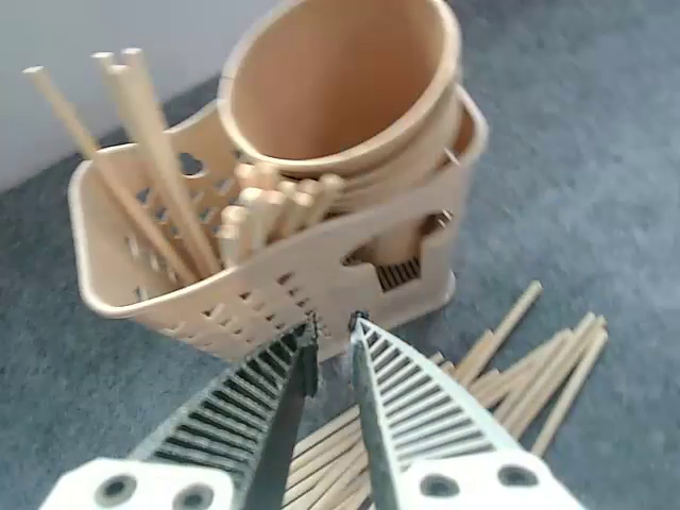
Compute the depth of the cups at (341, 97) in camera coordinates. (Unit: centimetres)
Its depth is about 19.9 centimeters.
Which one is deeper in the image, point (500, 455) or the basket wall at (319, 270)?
It would be the basket wall at (319, 270).
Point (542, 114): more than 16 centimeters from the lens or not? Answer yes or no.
yes
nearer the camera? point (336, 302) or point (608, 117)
Point (336, 302), by the look of it.
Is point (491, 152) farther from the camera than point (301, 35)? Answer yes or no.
yes
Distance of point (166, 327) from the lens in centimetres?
Its depth is about 18.6 centimeters.
